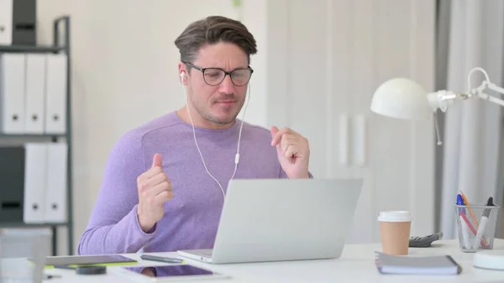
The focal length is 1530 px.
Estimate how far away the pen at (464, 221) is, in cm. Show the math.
Edges: (459, 193), (468, 249)
True size across the line of sight ≈ 17.4 cm
Size in pixels = √((468 - 459)² + (249 - 193)²) = 57 px
Distance from the camera = focal length × true size / size in pixels = 1530 × 17.4 / 57 = 467.1 cm
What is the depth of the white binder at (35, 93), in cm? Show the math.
Edges: (36, 53), (34, 133)
True size across the line of sight ≈ 31.1 cm
Size in pixels = √((36 - 34)² + (133 - 53)²) = 80 px
Distance from the camera = focal length × true size / size in pixels = 1530 × 31.1 / 80 = 594.8 cm
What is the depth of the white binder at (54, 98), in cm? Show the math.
Edges: (56, 54), (55, 133)
True size across the line of sight ≈ 31.1 cm
Size in pixels = √((56 - 55)² + (133 - 54)²) = 79 px
Distance from the camera = focal length × true size / size in pixels = 1530 × 31.1 / 79 = 602.3 cm
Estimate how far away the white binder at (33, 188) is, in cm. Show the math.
Edges: (35, 143), (34, 223)
True size across the line of sight ≈ 31.3 cm
Size in pixels = √((35 - 34)² + (223 - 143)²) = 80 px
Distance from the camera = focal length × true size / size in pixels = 1530 × 31.3 / 80 = 598.6 cm
